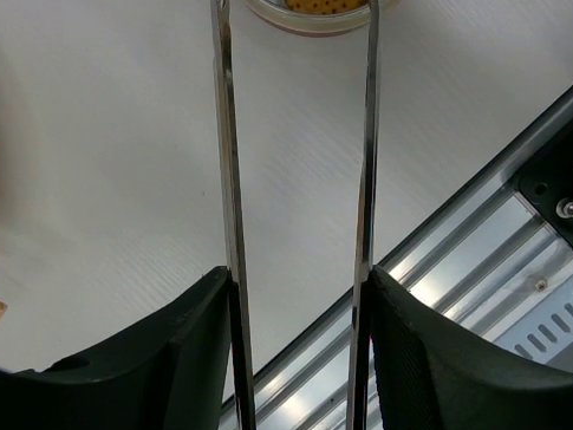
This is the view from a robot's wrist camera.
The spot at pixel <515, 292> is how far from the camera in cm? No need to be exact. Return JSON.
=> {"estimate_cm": 30}
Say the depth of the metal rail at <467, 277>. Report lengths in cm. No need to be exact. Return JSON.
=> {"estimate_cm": 30}
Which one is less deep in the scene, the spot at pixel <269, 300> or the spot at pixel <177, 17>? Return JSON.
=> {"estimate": "spot at pixel <177, 17>"}
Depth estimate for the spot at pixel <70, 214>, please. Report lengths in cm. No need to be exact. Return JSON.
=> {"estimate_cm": 30}
